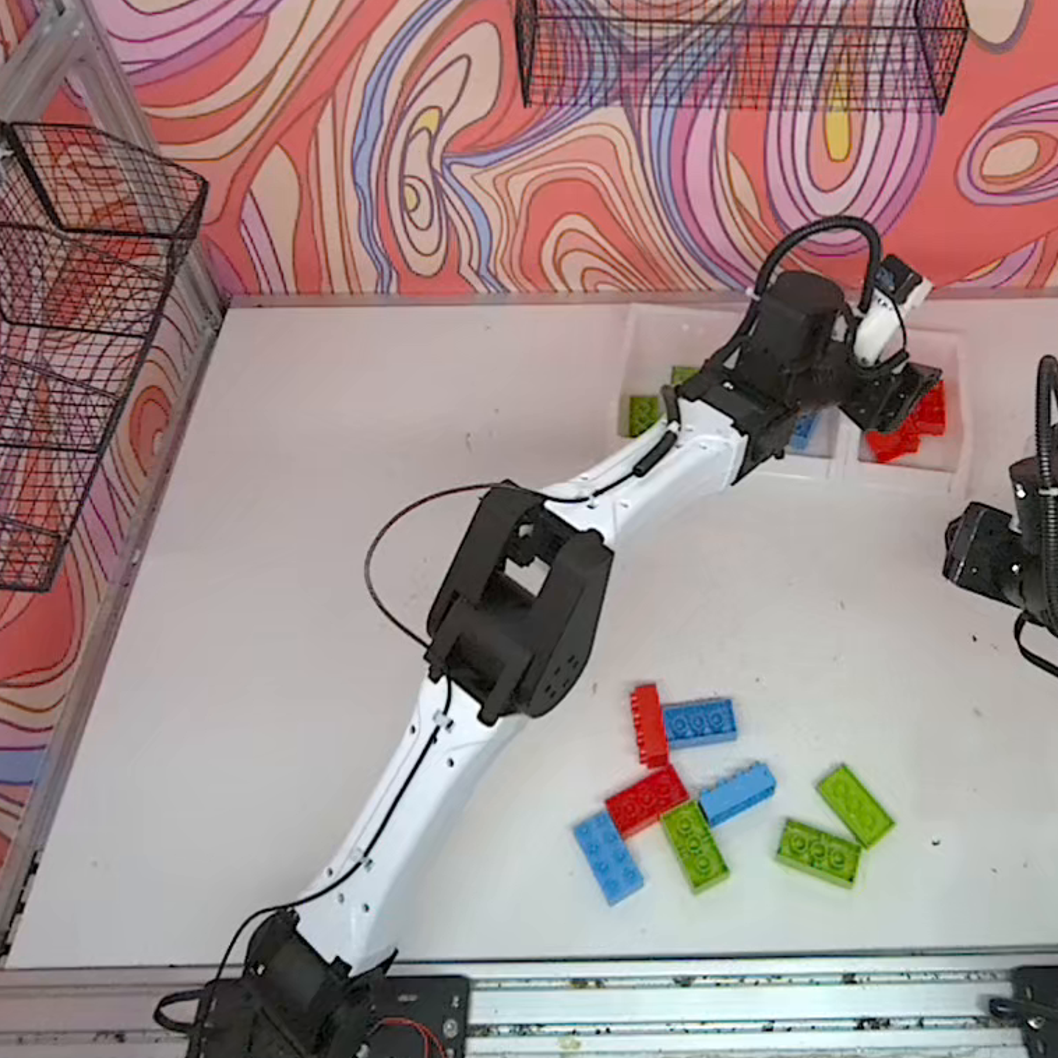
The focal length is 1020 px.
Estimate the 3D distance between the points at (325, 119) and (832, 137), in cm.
55.0
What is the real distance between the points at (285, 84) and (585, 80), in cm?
31.1
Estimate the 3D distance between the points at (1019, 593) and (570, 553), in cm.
34.9
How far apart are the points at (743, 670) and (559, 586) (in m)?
0.373
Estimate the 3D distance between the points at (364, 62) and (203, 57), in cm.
16.0
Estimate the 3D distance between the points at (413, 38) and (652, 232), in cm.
34.6
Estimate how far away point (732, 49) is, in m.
1.047
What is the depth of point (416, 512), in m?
0.626
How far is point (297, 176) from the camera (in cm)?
114.8
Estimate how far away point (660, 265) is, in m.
1.256
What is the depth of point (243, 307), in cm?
126.6
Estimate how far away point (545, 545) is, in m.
0.663
